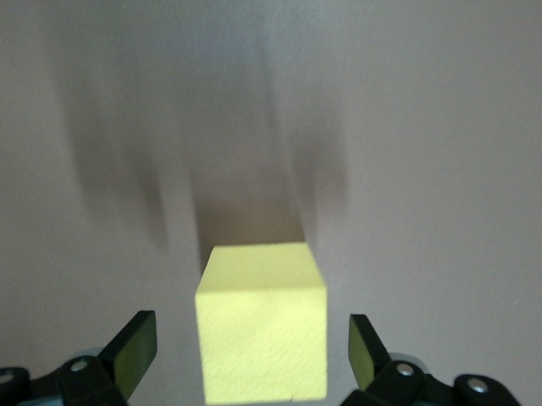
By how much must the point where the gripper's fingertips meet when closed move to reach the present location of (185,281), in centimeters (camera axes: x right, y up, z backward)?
(-4.7, 1.4, -4.8)

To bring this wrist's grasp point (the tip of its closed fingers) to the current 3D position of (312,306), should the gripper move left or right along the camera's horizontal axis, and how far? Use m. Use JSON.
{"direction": "right", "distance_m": 0.028}

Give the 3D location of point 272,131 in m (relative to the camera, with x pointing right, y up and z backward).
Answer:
(-0.001, 0.045, -0.195)

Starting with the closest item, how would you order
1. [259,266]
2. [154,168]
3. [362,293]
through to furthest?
[259,266] < [154,168] < [362,293]

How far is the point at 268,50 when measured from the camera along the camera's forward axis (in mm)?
185

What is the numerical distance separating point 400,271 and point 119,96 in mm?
205

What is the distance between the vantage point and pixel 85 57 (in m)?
0.182

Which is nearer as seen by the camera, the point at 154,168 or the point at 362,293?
the point at 154,168

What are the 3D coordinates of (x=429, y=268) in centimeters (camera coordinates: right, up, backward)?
(10.4, -4.1, -21.7)

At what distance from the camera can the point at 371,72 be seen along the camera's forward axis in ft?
0.622

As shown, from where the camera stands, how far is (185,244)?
0.207 metres

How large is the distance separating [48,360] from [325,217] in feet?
0.686

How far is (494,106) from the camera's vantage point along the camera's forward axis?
19.6cm

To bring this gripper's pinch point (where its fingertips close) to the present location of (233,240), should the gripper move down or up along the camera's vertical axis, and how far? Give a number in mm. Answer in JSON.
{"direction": "up", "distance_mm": 41}

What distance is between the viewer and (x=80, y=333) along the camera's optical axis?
21.7cm

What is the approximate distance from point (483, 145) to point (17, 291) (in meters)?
0.309

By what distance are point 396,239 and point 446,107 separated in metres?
0.086

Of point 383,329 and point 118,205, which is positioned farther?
point 383,329

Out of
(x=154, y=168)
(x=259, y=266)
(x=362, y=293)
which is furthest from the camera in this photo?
(x=362, y=293)

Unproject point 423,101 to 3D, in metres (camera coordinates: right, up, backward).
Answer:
(0.089, 0.062, -0.194)

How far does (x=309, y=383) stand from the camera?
0.156 metres

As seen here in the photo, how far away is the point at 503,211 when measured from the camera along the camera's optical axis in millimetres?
211

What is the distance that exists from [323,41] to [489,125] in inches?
4.44

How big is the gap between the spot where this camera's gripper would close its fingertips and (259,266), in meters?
0.032

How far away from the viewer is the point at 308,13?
0.596 feet

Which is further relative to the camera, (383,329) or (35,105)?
(383,329)

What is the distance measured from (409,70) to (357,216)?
9.1 cm
